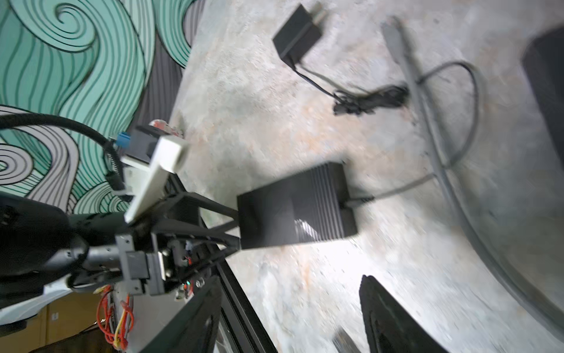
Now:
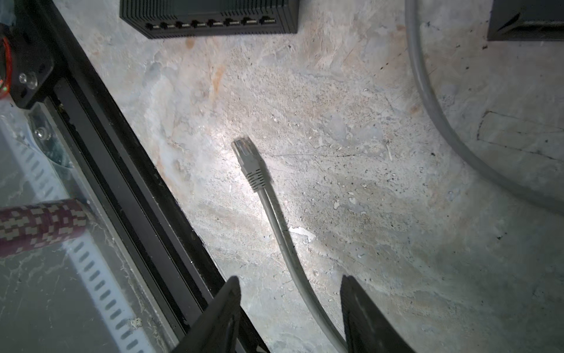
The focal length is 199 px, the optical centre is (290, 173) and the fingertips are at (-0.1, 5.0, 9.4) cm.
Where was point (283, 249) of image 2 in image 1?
out of view
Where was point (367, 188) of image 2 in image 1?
out of view
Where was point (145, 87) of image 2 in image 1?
[260, 281]
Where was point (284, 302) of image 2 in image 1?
out of view
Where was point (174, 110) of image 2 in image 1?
[282, 300]
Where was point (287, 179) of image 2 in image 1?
out of view
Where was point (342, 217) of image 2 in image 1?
out of view
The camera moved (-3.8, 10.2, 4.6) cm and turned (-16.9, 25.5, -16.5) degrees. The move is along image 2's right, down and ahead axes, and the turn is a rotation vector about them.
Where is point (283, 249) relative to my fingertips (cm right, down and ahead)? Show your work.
In image 1: out of view, so can't triangulate
Depth: about 16.3 cm
Right of the camera: about -0.5 cm
Down from the camera: about 5.9 cm
Offset = (right, down, depth) - fingertips = (-0.5, 5.9, 16.3) - (-0.1, 5.0, 9.4) = (-0.4, 0.9, 6.9) cm
Would closing now pinch that exact spot? no
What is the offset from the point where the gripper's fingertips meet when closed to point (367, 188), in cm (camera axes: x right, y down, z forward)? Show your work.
In image 1: out of view, so can't triangulate
Depth: about 15.0 cm
Right of the camera = (x - centre x) * depth / focal length = (367 - 290) * 15.0 / 199 = 5.8 cm
Down from the camera = (y - centre y) * depth / focal length = (188 - 173) * 15.0 / 199 = 1.1 cm
Offset = (right, down, depth) - fingertips = (5.8, 1.1, 15.0) - (-0.1, 5.0, 9.4) = (5.9, -3.9, 5.6) cm
Would closing now pinch that exact spot? no
